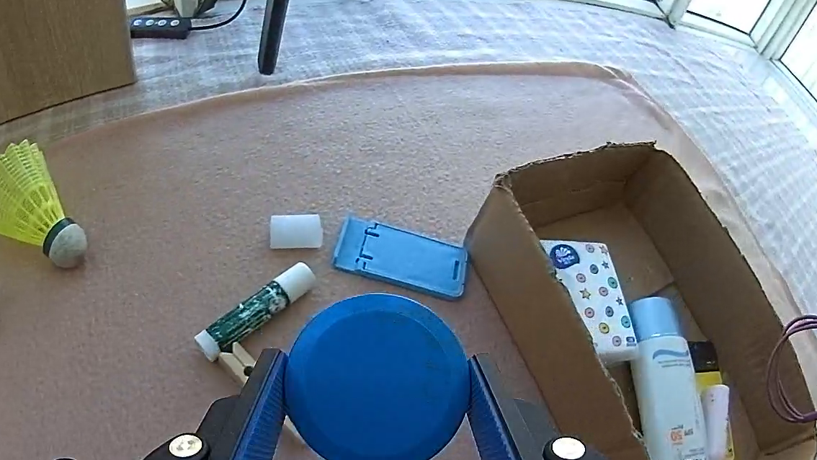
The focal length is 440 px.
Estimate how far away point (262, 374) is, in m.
0.104
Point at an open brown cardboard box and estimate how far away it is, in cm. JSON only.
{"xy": [501, 249], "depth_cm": 23.2}
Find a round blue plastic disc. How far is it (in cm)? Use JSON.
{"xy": [374, 383], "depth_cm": 10.8}
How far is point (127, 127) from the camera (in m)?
0.284
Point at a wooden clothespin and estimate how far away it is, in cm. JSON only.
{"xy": [234, 365], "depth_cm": 20.0}
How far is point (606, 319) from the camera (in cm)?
22.0
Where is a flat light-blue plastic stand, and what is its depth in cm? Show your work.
Position in the image: (400, 257)
Edges: (337, 240), (467, 275)
Apparent size = √((467 - 337)² + (275 - 240)²) = 135 px
True size ≈ 8.0 cm
Distance from the camera = focal length · true size / apparent size = 440 · 8.0 / 135 = 26.1 cm
